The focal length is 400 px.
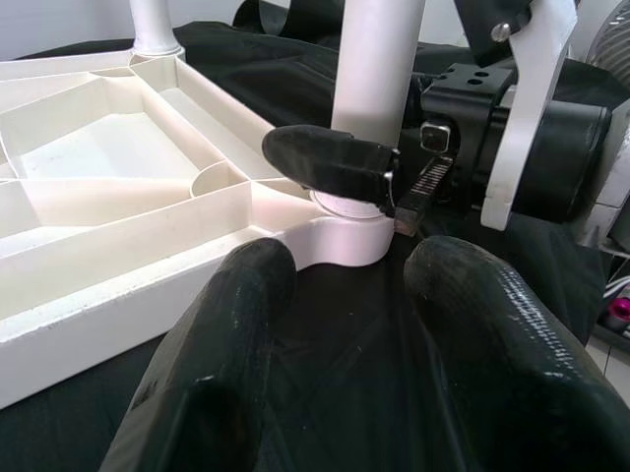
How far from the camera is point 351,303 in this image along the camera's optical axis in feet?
0.663

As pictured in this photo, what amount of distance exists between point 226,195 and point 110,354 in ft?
0.276

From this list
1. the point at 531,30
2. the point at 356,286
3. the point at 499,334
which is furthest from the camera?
the point at 356,286

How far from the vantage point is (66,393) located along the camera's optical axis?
0.149m

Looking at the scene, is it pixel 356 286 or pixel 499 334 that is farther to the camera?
pixel 356 286

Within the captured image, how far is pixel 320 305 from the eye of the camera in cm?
20.1

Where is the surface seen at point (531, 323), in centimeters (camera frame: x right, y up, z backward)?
(3.3, -1.3, -6.2)

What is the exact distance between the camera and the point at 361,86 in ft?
0.535

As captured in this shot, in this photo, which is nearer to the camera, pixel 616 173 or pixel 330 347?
pixel 616 173

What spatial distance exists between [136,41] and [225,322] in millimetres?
373

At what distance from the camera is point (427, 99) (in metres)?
0.150

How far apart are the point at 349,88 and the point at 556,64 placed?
7.7 cm

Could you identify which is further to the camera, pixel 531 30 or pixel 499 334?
pixel 531 30

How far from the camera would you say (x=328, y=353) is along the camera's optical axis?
17.8cm

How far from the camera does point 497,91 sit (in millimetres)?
139

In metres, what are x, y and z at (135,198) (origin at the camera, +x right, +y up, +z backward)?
(-0.093, 0.020, -0.205)

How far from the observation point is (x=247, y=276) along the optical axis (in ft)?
0.246

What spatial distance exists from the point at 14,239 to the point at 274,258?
17.0 cm

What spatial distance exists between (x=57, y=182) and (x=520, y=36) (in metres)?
0.209

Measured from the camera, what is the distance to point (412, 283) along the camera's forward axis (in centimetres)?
9.9

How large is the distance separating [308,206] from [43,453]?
0.446ft

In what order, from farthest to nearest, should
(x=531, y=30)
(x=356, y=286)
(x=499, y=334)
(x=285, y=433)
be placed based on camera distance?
(x=356, y=286)
(x=285, y=433)
(x=531, y=30)
(x=499, y=334)

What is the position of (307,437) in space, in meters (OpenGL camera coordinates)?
(-0.004, -0.074, -0.148)
